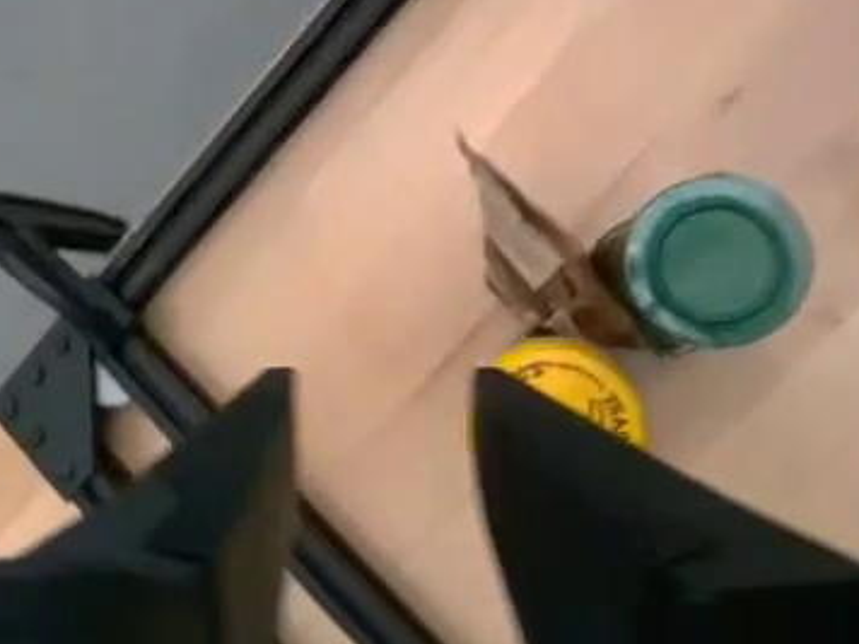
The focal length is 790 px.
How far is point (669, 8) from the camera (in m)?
0.299
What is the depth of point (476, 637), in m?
0.317
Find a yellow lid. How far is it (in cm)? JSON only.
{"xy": [563, 367], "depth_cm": 20.5}
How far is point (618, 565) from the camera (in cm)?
6.7
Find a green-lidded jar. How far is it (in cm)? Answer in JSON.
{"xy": [703, 264], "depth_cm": 19.8}
